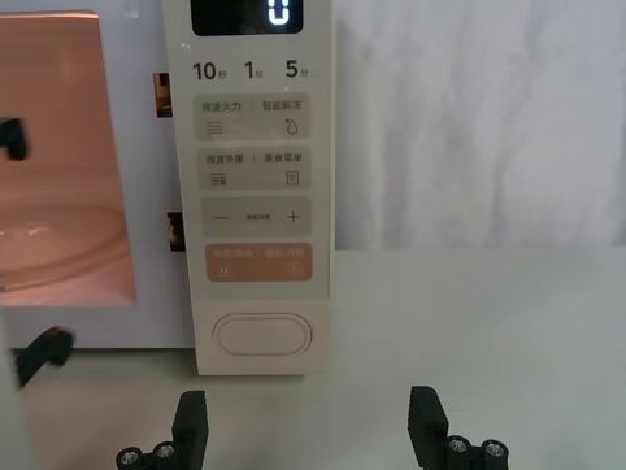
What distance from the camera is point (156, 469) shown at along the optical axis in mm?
144

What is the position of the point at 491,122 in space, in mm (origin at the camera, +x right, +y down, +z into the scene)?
(194, -123, 568)

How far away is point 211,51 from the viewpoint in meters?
0.240

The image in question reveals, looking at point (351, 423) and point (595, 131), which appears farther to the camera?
point (595, 131)

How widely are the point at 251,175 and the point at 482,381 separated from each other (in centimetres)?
19.8

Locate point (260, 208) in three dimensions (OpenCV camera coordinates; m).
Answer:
(-0.028, -0.014, 0.268)

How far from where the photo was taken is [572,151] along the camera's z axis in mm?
578

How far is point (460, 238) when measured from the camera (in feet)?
2.005

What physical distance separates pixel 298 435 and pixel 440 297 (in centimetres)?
20.0

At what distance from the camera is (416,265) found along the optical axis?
49.6 cm

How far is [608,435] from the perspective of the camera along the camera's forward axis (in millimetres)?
288

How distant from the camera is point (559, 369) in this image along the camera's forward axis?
34.4cm

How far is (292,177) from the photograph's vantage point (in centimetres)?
26.3

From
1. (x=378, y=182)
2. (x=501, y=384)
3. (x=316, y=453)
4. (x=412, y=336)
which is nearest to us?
(x=316, y=453)

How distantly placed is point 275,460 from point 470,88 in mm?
442

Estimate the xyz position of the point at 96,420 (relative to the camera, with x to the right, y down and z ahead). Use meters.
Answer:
(-0.125, 0.107, 0.287)

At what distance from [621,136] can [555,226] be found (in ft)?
0.383

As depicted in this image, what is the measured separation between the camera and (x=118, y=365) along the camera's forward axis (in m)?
0.335

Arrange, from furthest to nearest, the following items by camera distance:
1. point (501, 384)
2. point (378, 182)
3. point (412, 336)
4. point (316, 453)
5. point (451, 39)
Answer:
point (378, 182)
point (451, 39)
point (412, 336)
point (501, 384)
point (316, 453)

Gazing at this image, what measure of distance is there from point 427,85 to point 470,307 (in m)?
0.257

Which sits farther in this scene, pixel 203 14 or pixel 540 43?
pixel 540 43

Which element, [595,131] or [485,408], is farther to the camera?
[595,131]

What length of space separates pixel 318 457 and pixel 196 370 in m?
0.106
